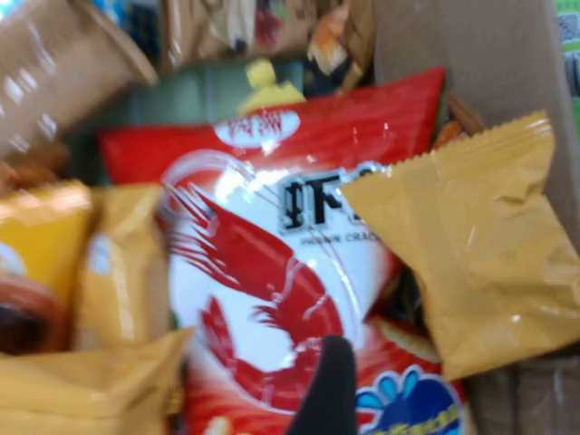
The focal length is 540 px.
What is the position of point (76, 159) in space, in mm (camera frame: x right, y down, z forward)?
(-99, -31, 263)

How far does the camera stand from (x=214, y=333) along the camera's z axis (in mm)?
225

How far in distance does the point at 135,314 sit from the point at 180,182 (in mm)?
67

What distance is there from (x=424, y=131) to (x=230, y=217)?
92 mm

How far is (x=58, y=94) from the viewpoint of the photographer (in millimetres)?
246

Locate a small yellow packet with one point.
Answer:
(480, 263)

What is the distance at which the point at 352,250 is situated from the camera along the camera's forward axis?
0.733 feet

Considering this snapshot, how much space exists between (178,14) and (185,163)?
8.5 centimetres

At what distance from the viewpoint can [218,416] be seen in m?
0.22

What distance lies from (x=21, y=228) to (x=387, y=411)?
156 mm

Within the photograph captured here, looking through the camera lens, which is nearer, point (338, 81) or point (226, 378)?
point (226, 378)

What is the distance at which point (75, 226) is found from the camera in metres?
0.20

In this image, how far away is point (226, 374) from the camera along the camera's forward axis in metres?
0.22

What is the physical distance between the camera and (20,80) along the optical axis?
238 millimetres

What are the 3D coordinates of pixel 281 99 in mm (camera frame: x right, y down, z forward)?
(0, -67, 291)

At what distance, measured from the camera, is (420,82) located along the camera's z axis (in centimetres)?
24.7

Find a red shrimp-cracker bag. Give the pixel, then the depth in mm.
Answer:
[264,273], 226 mm

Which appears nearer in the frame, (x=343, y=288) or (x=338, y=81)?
(x=343, y=288)
